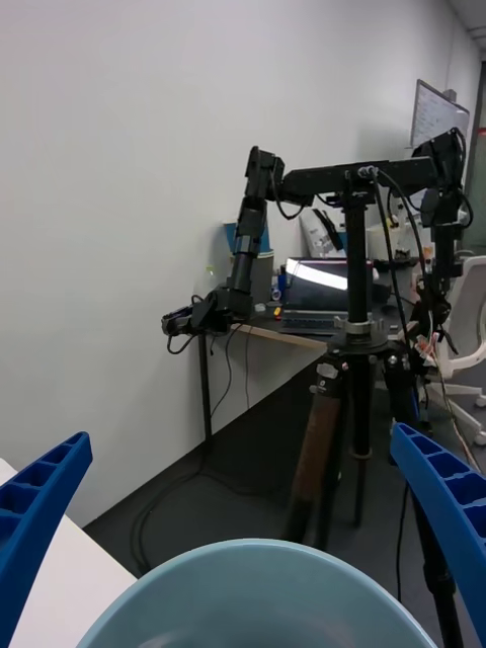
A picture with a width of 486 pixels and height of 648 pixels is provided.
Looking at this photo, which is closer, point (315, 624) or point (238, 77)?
point (315, 624)

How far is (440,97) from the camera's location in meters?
3.05

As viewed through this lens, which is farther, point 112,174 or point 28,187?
point 112,174

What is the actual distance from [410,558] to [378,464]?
0.52 meters

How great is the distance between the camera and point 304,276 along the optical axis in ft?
5.50

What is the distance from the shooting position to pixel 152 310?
1567 mm

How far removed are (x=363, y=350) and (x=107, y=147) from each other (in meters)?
1.12

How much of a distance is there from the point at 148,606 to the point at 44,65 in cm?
137.8

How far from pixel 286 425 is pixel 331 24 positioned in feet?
7.44

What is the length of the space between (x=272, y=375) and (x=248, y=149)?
1.22 metres

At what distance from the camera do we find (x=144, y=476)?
5.469ft

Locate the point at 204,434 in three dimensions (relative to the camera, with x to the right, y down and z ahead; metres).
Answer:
(-0.168, 0.520, 1.926)

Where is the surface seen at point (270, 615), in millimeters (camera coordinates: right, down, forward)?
(18, 162, 221)

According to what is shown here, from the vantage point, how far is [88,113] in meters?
1.24

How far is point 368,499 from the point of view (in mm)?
1666

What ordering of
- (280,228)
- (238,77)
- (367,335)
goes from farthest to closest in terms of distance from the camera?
1. (280,228)
2. (238,77)
3. (367,335)

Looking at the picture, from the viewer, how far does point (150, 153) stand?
1.44 meters

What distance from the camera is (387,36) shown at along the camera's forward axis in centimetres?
284.3

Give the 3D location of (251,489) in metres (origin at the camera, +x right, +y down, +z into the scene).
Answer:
(0.054, 0.687, 1.682)

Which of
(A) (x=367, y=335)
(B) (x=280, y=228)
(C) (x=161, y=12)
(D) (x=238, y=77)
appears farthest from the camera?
(B) (x=280, y=228)

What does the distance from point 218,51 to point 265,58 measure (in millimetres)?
342

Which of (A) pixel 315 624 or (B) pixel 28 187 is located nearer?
(A) pixel 315 624

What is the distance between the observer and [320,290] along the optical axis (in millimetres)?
1667
